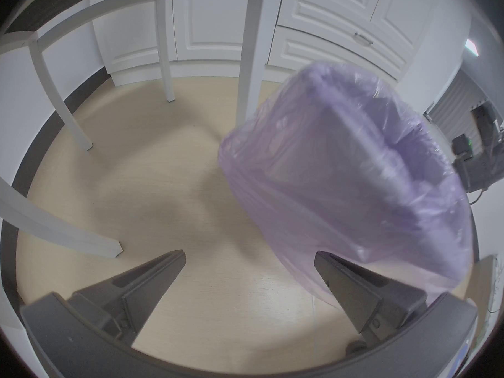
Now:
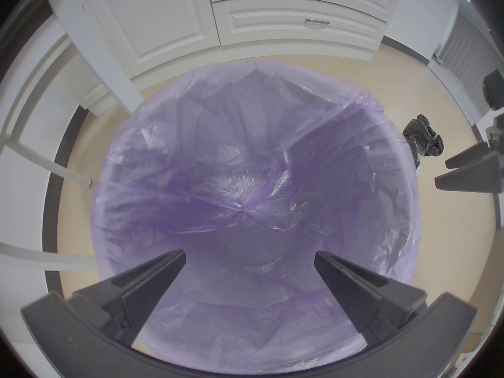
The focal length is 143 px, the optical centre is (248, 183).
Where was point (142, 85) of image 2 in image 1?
[179, 71]
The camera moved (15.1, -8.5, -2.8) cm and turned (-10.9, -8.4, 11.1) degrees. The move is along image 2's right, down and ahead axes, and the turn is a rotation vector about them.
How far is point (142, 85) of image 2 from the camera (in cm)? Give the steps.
Match in image 1: (179, 71)
Lens distortion: too large to triangulate
Depth by eye ≈ 50.0 cm
